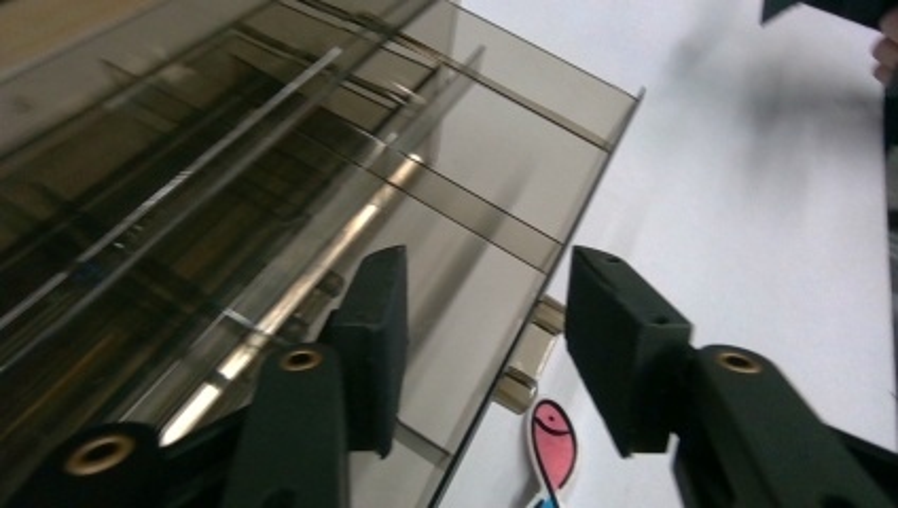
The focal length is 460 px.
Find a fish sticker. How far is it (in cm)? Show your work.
Position in the image: (549, 428)
Edges: (530, 454), (577, 454)
Size in the image = 577 - 530 = 47 px
Physical size: about 2.0 cm
Depth = focal length * physical size / size in the image = 460 * 2.0 / 47 = 19.6 cm
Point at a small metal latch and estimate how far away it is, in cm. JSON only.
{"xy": [519, 382], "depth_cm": 11.9}
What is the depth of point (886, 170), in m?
0.332
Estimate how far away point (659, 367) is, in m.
0.070
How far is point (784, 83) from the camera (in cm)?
37.2
